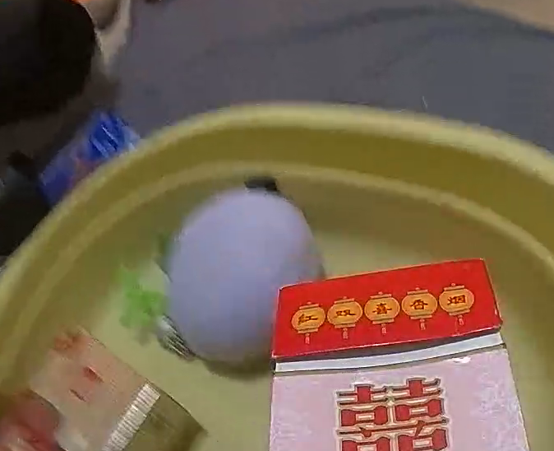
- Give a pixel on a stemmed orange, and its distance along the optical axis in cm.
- Not visible.
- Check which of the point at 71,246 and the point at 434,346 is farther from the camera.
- The point at 71,246.
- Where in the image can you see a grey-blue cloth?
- 483,60
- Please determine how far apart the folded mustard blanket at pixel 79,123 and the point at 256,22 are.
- Not in the image.
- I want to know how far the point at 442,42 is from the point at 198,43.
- 21.3 centimetres.
